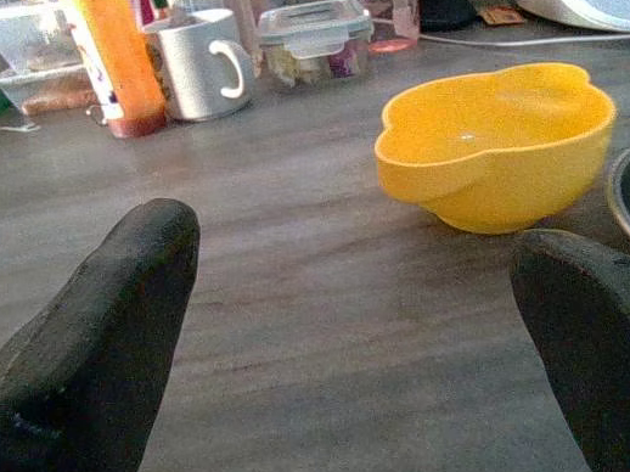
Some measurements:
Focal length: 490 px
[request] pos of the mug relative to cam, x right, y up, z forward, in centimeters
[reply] (-10.5, 12.0, 43.3)
